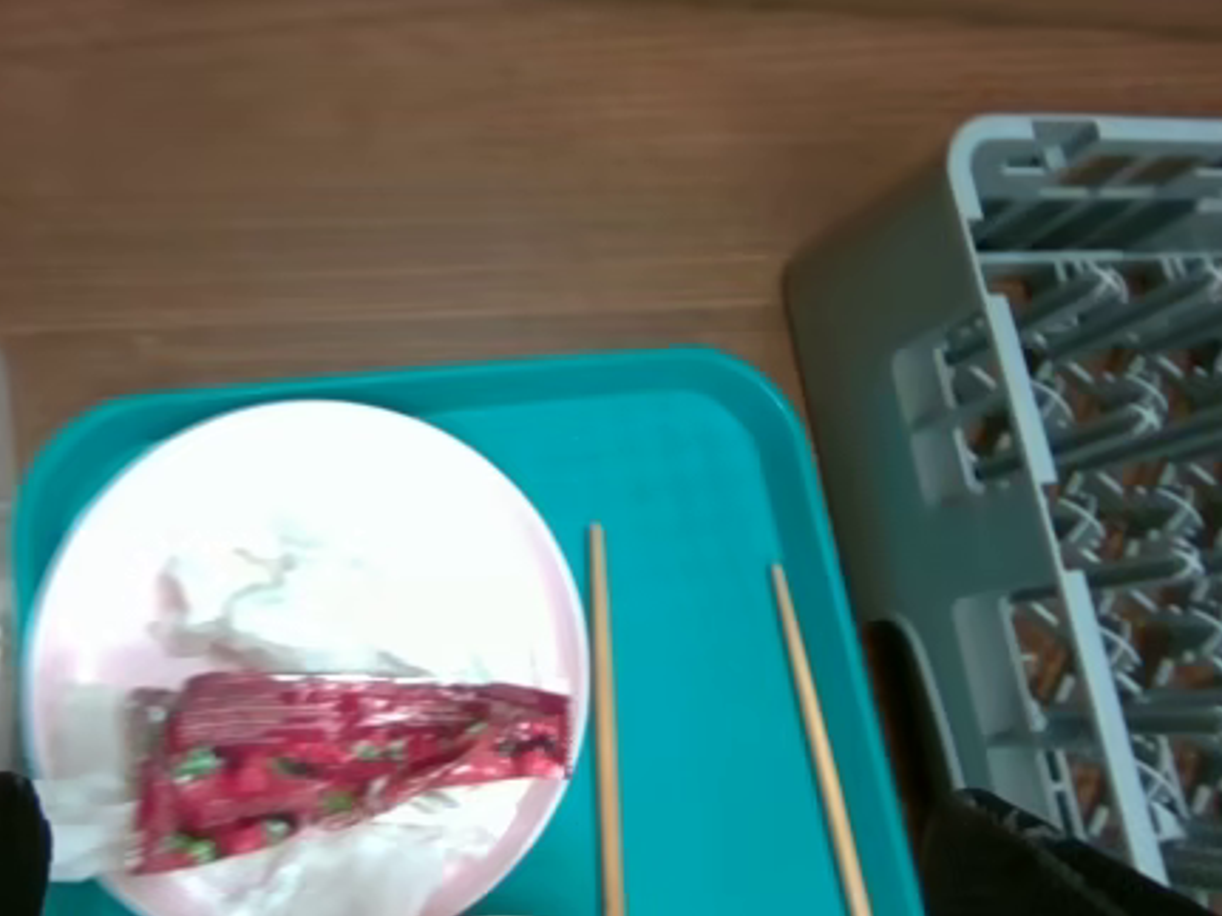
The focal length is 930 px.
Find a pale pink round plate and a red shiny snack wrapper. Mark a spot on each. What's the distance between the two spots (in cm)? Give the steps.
Pale pink round plate: at (327, 469), depth ≈ 34.0 cm
Red shiny snack wrapper: at (290, 752), depth ≈ 27.0 cm
Offset across the image ≈ 8.5 cm
Depth offset = 34.0 − 27.0 = 7.0 cm
Total distance = √(offset across the image² + depth offset²) = √(8.5² + 7.0²) = 11.0 cm
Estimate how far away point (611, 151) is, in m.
0.42
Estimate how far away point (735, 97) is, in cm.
44.0
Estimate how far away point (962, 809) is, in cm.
8.9
